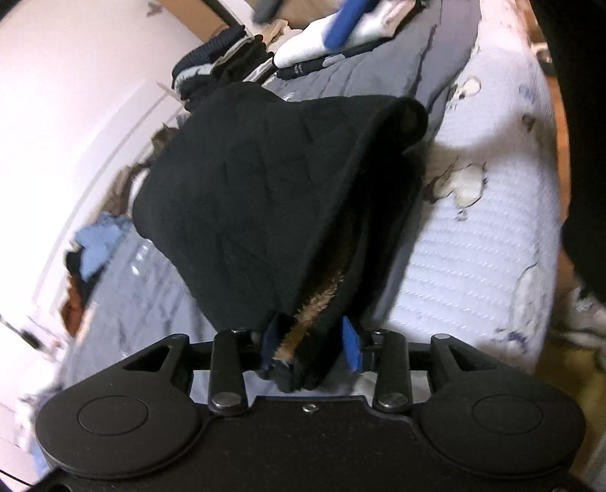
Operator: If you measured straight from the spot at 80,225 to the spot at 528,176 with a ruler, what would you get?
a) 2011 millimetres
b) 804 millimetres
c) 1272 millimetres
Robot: a) 2011 millimetres
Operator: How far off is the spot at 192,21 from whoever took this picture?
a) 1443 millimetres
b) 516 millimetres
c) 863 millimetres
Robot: a) 1443 millimetres
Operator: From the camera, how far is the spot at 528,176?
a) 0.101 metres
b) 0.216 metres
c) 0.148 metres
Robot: c) 0.148 metres
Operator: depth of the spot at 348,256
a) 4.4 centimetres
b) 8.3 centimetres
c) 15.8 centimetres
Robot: c) 15.8 centimetres
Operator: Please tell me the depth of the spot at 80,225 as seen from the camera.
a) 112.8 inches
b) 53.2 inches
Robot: b) 53.2 inches
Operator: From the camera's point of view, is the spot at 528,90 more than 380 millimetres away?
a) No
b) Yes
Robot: a) No
